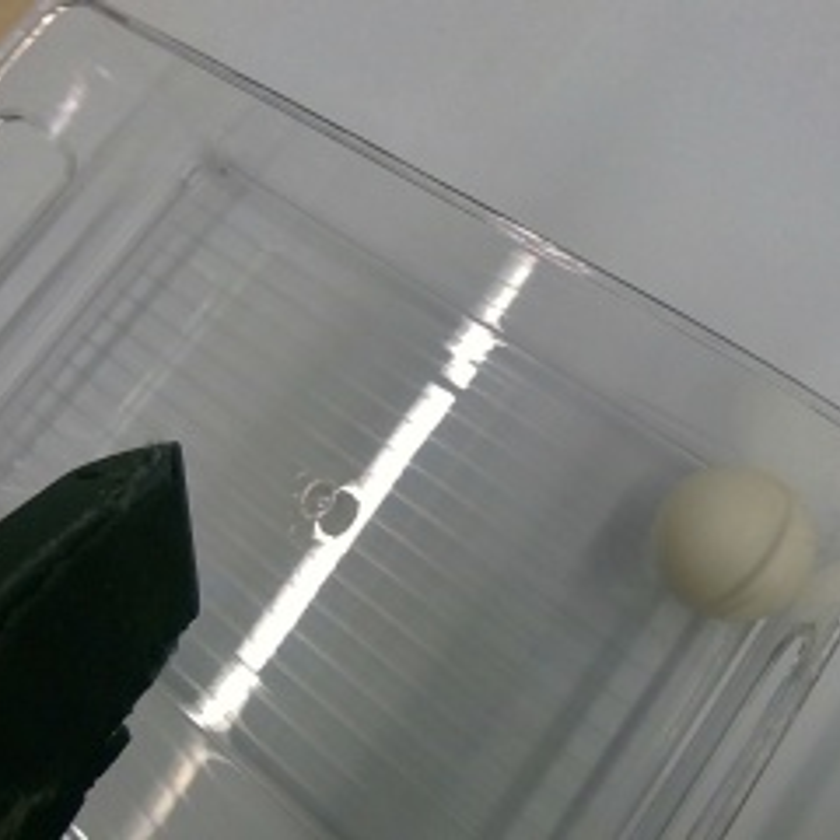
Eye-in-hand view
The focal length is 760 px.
Q: depth from camera for the small cream ball
In inches, please. Just the number.
A: 7.1
Q: Give your best guess for how wide the small cream ball is. In inches, please. Just the number.
A: 1.5
